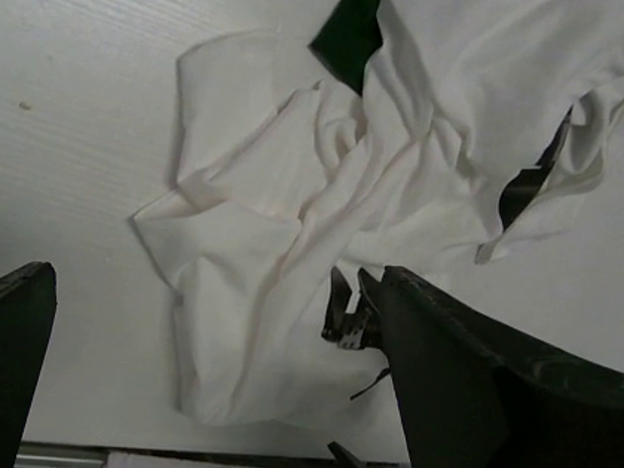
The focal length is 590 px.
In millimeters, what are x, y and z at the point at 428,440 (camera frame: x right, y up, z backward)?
(22, -40, -117)

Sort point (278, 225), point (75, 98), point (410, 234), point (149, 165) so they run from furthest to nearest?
point (410, 234) → point (278, 225) → point (149, 165) → point (75, 98)

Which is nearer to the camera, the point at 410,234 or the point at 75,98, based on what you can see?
the point at 75,98

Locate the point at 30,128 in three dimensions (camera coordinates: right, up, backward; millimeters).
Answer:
(-159, 59, -310)

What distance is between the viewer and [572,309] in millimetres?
642

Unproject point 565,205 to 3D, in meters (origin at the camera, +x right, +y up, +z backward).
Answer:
(0.209, 0.024, -0.515)

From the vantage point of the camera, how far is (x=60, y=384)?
0.362 meters

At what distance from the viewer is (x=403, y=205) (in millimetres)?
425

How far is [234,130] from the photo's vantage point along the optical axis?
0.375m

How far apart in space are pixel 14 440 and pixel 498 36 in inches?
15.07

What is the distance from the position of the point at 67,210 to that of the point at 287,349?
176 mm

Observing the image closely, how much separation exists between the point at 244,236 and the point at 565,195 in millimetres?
276

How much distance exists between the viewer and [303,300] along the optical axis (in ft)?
1.256

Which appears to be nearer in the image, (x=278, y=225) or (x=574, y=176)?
(x=278, y=225)

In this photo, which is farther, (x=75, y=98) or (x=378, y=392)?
(x=378, y=392)

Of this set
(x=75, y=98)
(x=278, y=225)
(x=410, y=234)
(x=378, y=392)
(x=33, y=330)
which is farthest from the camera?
(x=378, y=392)

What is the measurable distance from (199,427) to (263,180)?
190mm

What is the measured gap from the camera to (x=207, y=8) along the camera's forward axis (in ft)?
1.131

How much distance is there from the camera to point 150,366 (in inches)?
15.50

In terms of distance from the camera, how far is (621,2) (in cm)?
41.7

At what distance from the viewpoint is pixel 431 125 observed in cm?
42.5

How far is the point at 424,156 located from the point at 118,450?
0.987 ft

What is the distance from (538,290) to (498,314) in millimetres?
54
